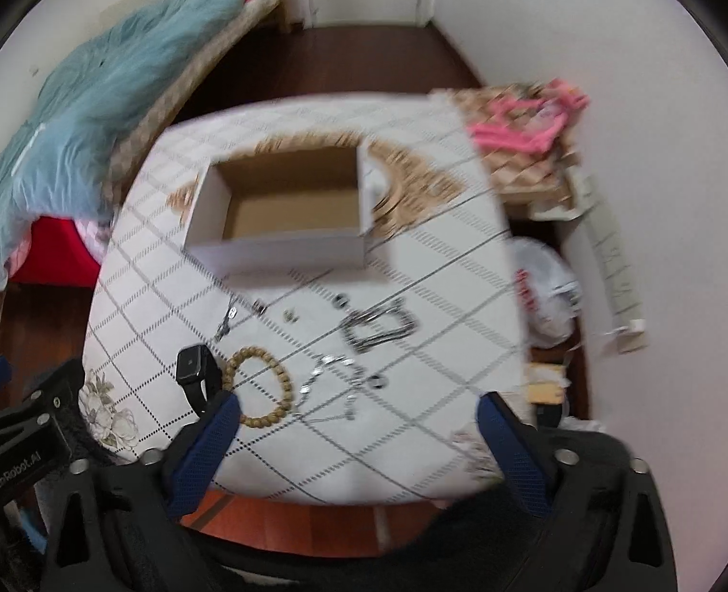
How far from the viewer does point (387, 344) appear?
0.916 feet

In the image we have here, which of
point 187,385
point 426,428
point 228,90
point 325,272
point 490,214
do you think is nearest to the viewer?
point 187,385

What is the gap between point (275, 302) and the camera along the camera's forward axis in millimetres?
295

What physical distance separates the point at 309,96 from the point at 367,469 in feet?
4.65

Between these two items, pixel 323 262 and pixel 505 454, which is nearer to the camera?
pixel 505 454

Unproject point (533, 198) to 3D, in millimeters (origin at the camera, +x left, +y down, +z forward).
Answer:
(-424, -248, 626)

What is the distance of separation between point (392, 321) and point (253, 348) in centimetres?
14.0

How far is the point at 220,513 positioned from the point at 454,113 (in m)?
1.03

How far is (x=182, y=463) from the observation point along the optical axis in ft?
0.20

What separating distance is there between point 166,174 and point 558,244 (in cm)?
97.9

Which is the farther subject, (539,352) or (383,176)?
(539,352)

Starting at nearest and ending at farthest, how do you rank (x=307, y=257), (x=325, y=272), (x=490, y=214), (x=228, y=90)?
(x=307, y=257) → (x=325, y=272) → (x=490, y=214) → (x=228, y=90)

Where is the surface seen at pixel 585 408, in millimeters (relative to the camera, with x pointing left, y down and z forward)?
(-596, 292, 585)

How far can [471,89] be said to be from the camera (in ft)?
3.86

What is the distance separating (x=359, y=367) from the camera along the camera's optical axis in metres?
0.27

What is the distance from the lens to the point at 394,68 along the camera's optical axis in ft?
4.03

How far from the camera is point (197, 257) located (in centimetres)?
26.6

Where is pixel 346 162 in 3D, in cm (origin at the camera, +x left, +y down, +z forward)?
(1.9, -15.1, 31.0)

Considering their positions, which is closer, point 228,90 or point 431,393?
point 431,393

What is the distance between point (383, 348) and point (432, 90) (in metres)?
1.39

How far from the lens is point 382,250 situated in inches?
12.41

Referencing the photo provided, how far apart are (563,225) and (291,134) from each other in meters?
0.77

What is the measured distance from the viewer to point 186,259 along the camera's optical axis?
31.7 cm
